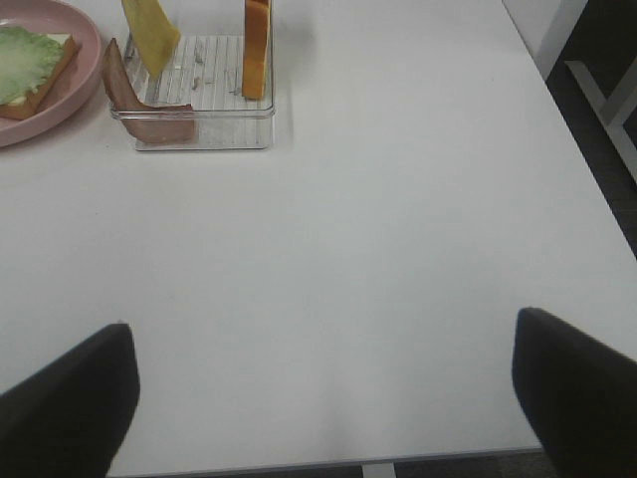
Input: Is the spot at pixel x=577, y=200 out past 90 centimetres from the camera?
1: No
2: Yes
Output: 1
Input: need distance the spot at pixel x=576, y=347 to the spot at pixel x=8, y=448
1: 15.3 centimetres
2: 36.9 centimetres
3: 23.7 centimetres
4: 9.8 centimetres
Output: 4
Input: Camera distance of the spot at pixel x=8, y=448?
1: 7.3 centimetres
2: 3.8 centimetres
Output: 1
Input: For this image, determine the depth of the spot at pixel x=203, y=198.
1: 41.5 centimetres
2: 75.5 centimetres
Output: 1
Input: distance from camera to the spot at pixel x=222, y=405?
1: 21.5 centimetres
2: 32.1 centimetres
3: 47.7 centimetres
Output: 2
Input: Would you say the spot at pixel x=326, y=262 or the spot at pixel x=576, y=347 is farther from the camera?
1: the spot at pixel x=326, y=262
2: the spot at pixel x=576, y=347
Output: 1
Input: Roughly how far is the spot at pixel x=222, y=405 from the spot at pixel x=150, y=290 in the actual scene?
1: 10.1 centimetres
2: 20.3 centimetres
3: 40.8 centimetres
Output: 1
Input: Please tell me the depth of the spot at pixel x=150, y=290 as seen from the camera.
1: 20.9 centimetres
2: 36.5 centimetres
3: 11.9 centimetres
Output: 2
